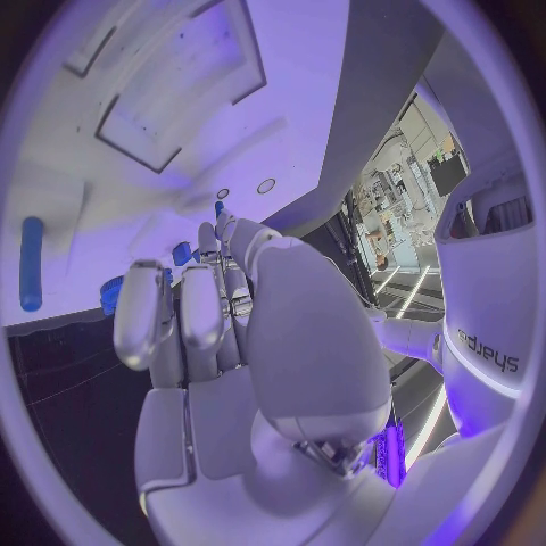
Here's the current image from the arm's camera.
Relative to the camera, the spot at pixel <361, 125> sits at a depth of 13.6 centimeters.
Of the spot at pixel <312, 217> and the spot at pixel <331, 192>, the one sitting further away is the spot at pixel <312, 217>.
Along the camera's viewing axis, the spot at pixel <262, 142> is 10.7 centimeters out.
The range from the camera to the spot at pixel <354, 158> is 21.1 centimeters.
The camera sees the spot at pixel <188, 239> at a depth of 17.3 centimeters.
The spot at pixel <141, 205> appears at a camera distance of 9.1 centimeters.
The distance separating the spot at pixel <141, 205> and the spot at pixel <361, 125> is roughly 24.4 centimeters.
